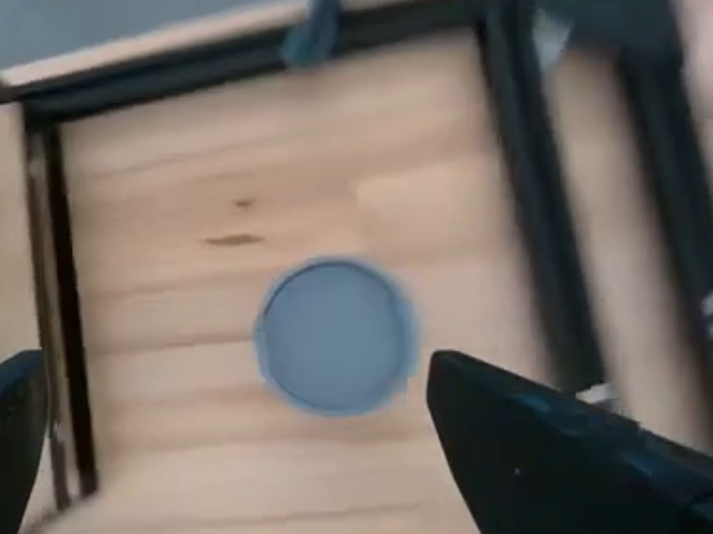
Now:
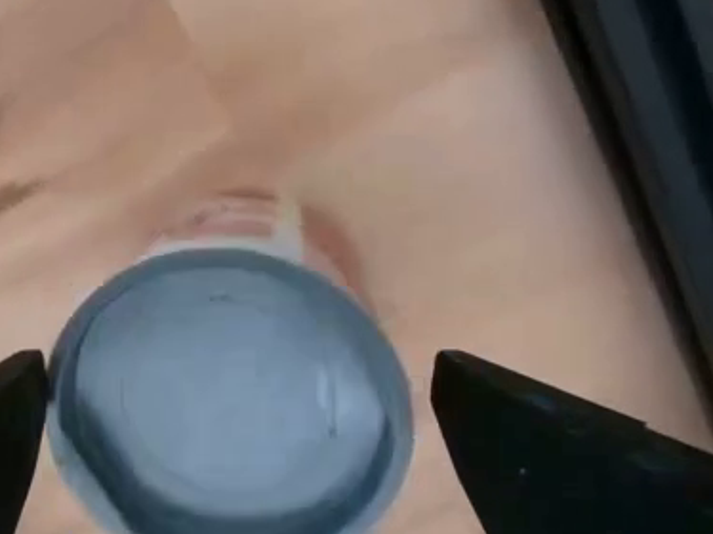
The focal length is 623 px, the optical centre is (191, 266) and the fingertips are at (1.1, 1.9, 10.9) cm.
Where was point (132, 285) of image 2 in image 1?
[301, 272]
